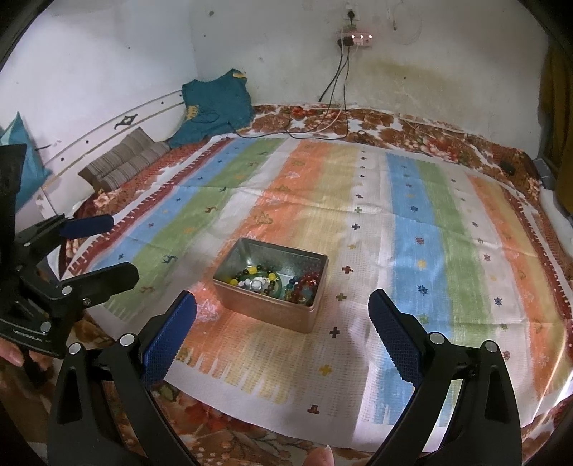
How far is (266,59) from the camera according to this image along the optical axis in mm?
918

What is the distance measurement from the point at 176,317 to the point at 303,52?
1.222 metres

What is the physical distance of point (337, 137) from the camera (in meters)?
0.802

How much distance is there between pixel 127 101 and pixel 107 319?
1.037 metres

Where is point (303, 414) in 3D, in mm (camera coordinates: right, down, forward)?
(20, 201, 185)

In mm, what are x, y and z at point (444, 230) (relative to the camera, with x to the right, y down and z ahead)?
(357, -8, 402)

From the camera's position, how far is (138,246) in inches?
16.27

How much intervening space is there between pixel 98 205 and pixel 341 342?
2.629 feet

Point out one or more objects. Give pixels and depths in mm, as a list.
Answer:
- striped cloth (412, 222): 423 mm
- open metal tin (229, 292): 278 mm
- teal garment (214, 104): 969 mm

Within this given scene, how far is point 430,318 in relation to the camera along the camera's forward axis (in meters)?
0.269

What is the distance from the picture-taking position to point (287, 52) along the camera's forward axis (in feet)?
2.808

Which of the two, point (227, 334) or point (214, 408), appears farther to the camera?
point (227, 334)

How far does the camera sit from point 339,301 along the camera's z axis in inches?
12.07

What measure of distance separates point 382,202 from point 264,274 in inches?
12.87

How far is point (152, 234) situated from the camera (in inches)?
17.42

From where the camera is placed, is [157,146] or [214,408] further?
[157,146]

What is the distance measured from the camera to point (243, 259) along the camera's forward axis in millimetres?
355

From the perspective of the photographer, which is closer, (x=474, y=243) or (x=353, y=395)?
(x=353, y=395)
